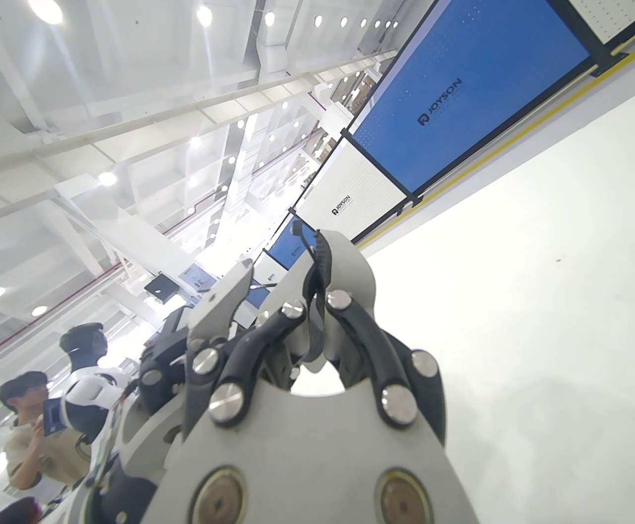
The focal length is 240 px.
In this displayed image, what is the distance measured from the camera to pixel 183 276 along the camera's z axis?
531.7 cm

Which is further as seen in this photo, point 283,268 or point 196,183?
point 196,183

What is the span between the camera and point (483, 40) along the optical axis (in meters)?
1.525

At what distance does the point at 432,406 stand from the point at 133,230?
7077 millimetres

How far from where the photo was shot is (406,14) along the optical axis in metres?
8.740

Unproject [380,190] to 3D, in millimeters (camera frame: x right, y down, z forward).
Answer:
(660, -659, 2466)

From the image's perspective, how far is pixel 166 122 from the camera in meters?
5.754

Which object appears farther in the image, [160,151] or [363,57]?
[363,57]

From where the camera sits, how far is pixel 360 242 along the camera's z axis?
9.416ft

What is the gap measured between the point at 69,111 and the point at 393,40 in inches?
447.95

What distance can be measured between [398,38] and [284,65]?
553.1cm

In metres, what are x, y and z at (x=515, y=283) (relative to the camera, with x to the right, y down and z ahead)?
(0.193, 0.033, 0.222)

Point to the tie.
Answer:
(298, 230)

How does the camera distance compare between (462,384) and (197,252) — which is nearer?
(462,384)

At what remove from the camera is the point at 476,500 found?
0.463 ft

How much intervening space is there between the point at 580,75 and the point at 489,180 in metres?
0.881

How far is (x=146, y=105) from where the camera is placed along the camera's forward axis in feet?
18.227

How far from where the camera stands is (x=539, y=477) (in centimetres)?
12.8
